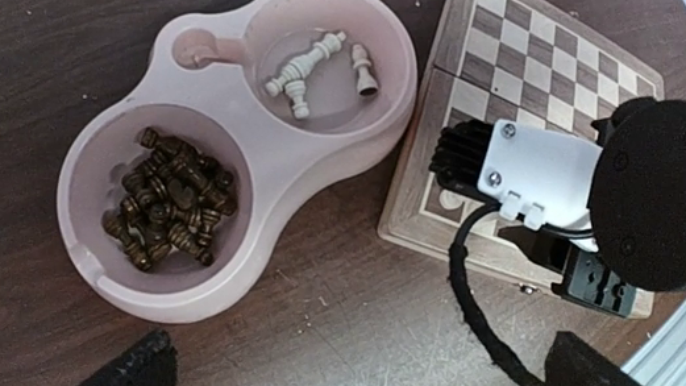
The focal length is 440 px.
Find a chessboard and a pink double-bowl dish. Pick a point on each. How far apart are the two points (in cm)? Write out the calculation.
Chessboard: pixel (511, 57), depth: about 39.0 cm
Pink double-bowl dish: pixel (202, 92), depth: about 28.0 cm
Difference across the image: about 24.8 cm
Depth difference = 39.0 - 28.0 = 11.0 cm
Straight-line distance = sqrt(difference across the image^2 + depth difference^2) = sqrt(24.8^2 + 11.0^2) = 27.1 cm
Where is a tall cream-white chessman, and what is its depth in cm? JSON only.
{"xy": [300, 66], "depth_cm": 33.6}
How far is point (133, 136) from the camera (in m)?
0.280
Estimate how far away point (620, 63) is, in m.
0.435
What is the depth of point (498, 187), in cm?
19.6
